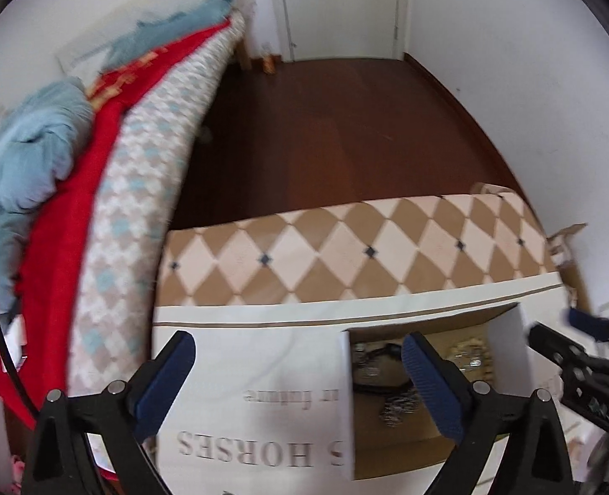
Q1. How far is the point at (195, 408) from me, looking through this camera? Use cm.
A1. Its depth is about 21.5 centimeters.

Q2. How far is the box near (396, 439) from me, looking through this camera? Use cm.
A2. Its depth is about 18.7 centimeters.

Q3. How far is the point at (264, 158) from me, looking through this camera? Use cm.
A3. Its depth is about 102.9 centimeters.

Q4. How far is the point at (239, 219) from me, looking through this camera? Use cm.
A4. Its depth is about 88.5 centimeters.

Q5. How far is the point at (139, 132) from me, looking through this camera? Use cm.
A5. Its depth is about 43.0 centimeters.

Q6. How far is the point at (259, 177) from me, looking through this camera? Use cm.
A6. Its depth is about 97.3 centimeters.

